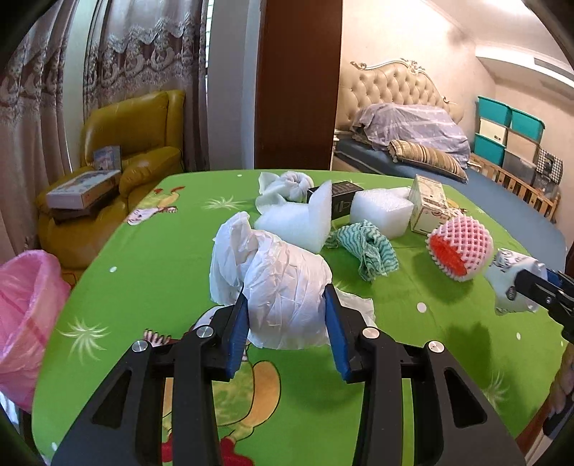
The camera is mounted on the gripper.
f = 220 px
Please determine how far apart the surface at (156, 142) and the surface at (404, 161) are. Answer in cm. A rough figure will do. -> 156 cm.
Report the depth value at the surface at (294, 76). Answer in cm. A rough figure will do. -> 57 cm.
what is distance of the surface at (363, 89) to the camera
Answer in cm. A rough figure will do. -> 159 cm.
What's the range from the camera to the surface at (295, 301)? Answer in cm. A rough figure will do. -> 10 cm.
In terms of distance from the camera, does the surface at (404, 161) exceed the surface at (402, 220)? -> Yes.
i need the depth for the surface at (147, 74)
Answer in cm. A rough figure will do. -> 107 cm.
